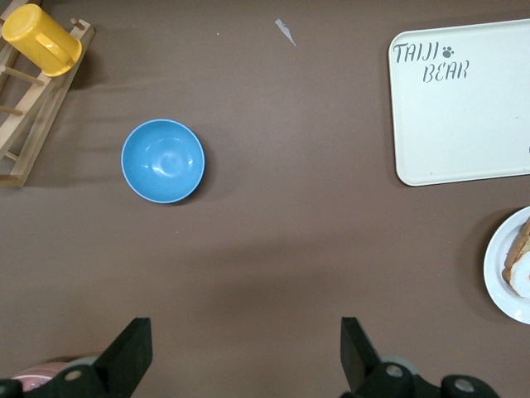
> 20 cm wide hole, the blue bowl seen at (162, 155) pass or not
Yes.
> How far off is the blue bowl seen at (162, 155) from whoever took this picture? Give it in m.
0.554 m.
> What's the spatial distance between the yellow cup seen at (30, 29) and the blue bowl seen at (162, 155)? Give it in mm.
241 mm.
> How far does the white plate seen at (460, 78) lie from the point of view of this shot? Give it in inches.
22.0 in.
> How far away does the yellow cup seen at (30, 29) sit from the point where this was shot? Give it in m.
0.434 m.
